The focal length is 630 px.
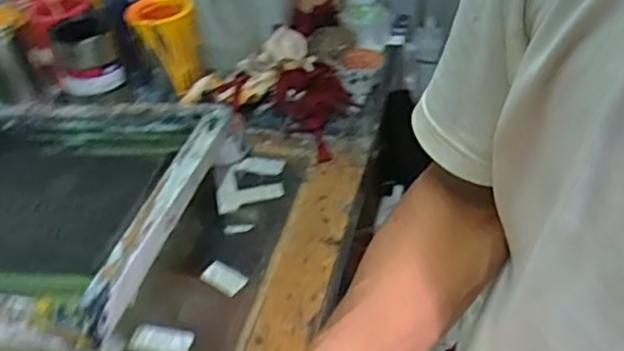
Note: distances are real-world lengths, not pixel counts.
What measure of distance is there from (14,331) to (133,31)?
532 mm

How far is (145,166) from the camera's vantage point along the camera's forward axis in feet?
2.911

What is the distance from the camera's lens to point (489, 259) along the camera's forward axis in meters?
0.447

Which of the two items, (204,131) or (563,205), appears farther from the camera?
(204,131)

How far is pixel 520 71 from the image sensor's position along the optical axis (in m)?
0.317

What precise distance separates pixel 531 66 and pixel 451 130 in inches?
4.22

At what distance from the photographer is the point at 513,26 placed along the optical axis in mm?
322

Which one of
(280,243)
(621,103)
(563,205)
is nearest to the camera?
(621,103)

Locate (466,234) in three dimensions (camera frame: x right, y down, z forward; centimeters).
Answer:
(11.0, 4.2, 45.0)

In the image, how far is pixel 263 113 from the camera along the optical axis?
1.008 m

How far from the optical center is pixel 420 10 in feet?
4.141

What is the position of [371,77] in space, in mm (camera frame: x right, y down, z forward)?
(96, -160, 1027)

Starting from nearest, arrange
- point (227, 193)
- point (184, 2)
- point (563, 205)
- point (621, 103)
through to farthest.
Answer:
point (621, 103), point (563, 205), point (227, 193), point (184, 2)

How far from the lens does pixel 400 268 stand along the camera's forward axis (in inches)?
16.77

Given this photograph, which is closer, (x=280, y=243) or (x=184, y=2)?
(x=280, y=243)

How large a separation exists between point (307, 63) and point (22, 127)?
45.6 cm

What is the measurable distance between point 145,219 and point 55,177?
24.1cm

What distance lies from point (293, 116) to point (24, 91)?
47.8 cm

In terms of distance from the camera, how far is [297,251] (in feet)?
2.530

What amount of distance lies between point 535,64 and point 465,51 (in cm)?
8.3

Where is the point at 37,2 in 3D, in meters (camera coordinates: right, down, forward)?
(-0.472, -0.297, 1.079)

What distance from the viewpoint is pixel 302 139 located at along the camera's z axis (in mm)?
956
